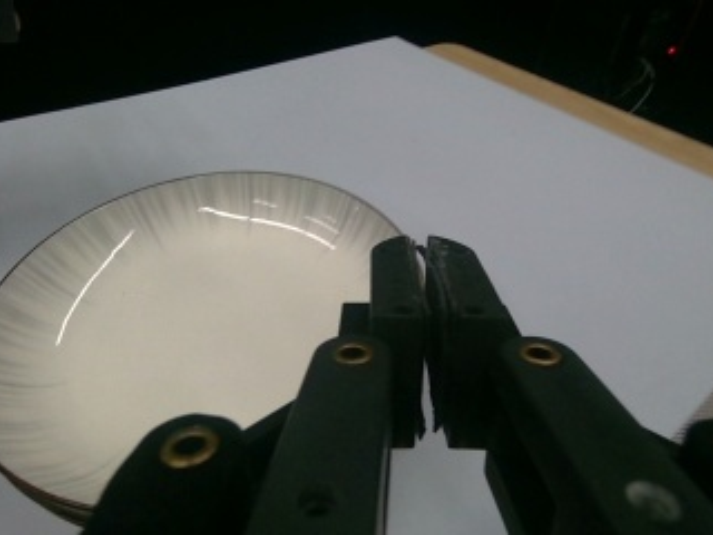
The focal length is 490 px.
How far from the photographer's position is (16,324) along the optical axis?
0.21 m

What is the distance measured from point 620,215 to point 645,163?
0.285ft

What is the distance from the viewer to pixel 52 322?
21.9 cm

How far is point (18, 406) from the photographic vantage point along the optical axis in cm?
18.6

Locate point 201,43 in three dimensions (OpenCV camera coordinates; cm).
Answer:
(-22.6, -32.9, 71.9)

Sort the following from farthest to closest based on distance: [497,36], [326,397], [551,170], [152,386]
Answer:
[497,36]
[551,170]
[152,386]
[326,397]

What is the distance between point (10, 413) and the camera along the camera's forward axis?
0.18 meters

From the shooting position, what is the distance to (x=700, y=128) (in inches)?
57.21

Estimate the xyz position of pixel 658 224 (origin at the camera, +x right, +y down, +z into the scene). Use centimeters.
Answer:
(20.5, -3.0, 31.7)

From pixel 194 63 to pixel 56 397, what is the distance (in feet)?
2.12

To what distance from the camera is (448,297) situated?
8.2 cm

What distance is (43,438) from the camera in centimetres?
18.0

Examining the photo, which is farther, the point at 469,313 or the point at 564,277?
the point at 564,277

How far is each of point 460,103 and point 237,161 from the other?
220mm

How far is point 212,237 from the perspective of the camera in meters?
0.27

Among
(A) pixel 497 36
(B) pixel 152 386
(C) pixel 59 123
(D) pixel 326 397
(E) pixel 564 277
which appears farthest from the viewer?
(A) pixel 497 36

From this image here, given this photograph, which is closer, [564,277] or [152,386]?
[152,386]

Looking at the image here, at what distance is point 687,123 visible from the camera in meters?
1.51

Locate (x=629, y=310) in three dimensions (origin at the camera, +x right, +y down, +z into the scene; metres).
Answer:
(0.151, 0.024, 0.260)

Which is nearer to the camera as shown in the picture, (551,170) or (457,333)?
(457,333)

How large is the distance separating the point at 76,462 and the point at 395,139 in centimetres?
31.7

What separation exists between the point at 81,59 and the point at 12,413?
584mm

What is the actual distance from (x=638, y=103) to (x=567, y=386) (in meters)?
1.97
